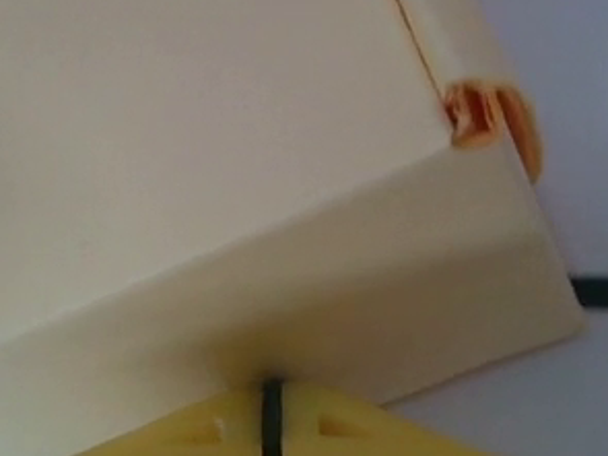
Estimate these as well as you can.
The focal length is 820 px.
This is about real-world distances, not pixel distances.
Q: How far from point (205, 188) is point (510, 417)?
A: 1.9 inches
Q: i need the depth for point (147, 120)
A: 3.1 inches
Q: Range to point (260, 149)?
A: 2.9 inches
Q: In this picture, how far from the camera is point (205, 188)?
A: 3.0 inches
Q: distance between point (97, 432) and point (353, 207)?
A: 1.7 inches
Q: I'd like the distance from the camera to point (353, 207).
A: 2.8 inches
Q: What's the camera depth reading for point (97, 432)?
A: 3.7 inches
